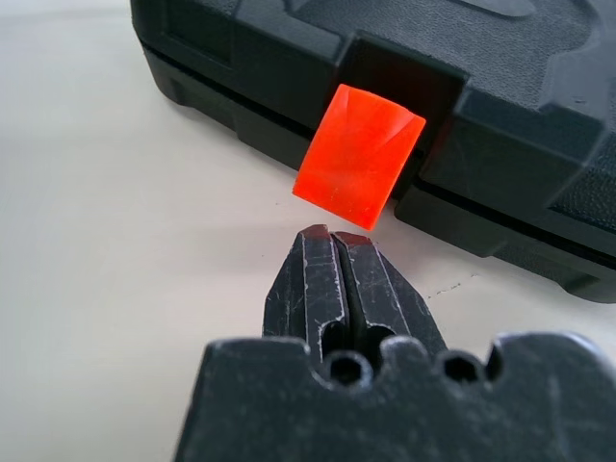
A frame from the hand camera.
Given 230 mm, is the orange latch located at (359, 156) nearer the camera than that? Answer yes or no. Yes.
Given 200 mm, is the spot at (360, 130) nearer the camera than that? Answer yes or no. Yes.
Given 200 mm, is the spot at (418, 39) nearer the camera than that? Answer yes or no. Yes.
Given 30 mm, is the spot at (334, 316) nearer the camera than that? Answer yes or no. No.
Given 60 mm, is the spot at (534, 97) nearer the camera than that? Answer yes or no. No.
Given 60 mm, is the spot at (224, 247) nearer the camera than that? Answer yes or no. No.
